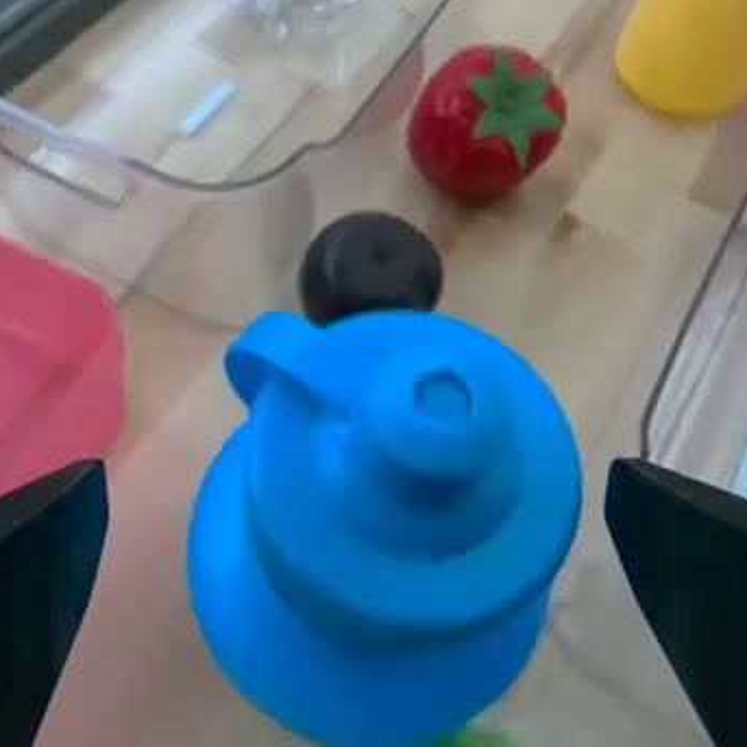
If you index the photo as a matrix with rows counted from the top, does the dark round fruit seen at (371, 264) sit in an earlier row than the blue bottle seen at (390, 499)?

yes

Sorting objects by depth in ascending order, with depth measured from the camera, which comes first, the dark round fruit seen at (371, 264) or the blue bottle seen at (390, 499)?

the blue bottle

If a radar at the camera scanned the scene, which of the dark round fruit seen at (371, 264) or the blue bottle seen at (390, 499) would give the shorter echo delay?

the blue bottle

